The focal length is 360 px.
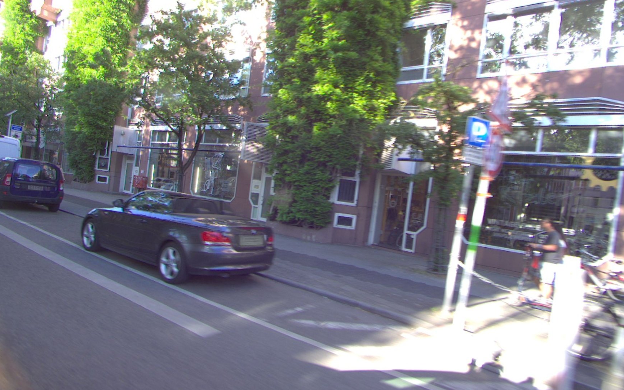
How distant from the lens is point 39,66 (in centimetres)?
2930

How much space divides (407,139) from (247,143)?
8.63m

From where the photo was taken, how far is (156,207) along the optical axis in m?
6.12

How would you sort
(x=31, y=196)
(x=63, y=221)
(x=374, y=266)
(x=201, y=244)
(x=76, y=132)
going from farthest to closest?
(x=76, y=132)
(x=31, y=196)
(x=63, y=221)
(x=374, y=266)
(x=201, y=244)

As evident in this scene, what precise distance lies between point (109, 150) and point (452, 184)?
24148 millimetres

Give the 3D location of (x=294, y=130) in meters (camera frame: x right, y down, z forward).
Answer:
(-0.63, -2.28, 13.22)

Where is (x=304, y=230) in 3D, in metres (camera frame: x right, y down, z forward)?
(-0.28, 1.26, 12.95)

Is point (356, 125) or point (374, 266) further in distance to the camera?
point (356, 125)

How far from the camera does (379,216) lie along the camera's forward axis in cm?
1356

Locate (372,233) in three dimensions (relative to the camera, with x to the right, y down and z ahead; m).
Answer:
(2.29, 1.41, 13.28)

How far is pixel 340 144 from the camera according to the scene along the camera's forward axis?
12095 millimetres

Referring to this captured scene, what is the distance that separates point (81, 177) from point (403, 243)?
23166 millimetres

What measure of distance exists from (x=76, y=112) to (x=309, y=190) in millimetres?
21268

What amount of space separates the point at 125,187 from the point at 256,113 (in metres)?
13.3

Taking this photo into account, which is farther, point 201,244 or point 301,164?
point 301,164

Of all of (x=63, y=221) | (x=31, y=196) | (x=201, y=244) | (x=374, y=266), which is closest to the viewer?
(x=201, y=244)

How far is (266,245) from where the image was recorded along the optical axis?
5.88 m

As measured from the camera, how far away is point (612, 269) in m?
8.32

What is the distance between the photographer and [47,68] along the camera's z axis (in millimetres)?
29652

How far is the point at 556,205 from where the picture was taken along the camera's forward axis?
9.90m

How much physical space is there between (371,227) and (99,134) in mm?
20403

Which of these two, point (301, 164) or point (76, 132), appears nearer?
point (301, 164)

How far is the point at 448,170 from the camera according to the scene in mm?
8696
